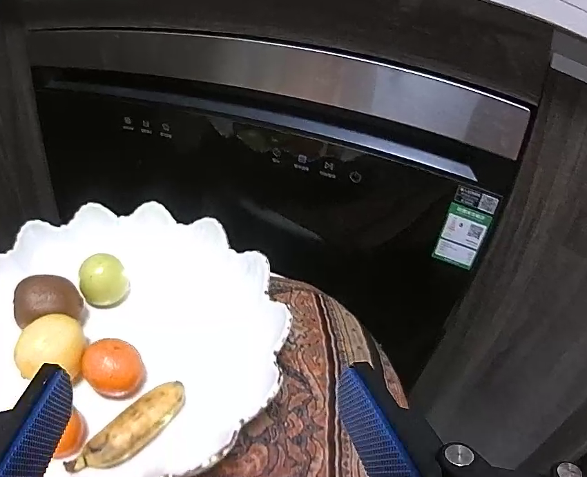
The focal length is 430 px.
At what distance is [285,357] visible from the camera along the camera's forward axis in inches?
14.23

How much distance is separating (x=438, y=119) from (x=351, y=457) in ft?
0.930

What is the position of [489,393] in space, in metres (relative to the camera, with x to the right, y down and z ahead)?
(0.271, 0.199, 0.503)

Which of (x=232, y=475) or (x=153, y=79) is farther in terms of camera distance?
(x=153, y=79)

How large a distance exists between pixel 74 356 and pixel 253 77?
0.296m

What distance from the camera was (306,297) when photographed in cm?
42.0

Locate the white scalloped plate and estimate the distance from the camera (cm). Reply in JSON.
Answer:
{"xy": [219, 303], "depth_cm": 36.2}

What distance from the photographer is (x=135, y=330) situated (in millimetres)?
355

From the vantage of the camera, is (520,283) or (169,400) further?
(520,283)

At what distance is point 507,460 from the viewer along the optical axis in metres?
0.566

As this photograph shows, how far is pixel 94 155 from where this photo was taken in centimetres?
52.1

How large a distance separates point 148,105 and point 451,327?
0.431 m

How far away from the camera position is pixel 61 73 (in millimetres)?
463

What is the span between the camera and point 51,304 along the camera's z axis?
0.307m

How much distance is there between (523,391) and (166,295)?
1.518ft

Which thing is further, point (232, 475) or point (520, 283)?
point (520, 283)

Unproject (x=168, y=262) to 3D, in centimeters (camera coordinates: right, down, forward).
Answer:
(-11.6, 2.3, 38.8)

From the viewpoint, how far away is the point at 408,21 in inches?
12.35
